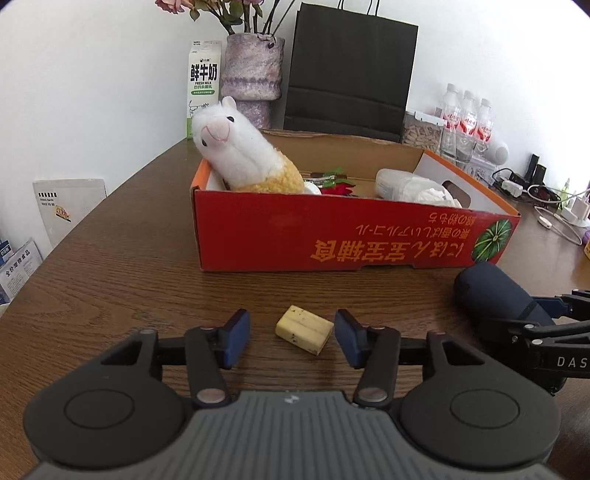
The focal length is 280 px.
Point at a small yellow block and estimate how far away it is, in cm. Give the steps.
Position in the image: (304, 329)
Edges: (281, 317), (327, 340)
Apparent span = √((327 − 281)² + (340 − 317)²) = 51 px
Actual span ≈ 3.2 cm
Depth = focal length × actual span ÷ apparent span = 280 × 3.2 ÷ 51 = 17.6 cm
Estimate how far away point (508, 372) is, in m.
0.055
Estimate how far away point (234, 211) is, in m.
0.183
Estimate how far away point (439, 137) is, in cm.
54.1
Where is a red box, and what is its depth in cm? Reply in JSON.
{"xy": [332, 236], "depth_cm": 20.5}
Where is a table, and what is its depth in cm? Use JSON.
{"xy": [122, 266], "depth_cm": 20.6}
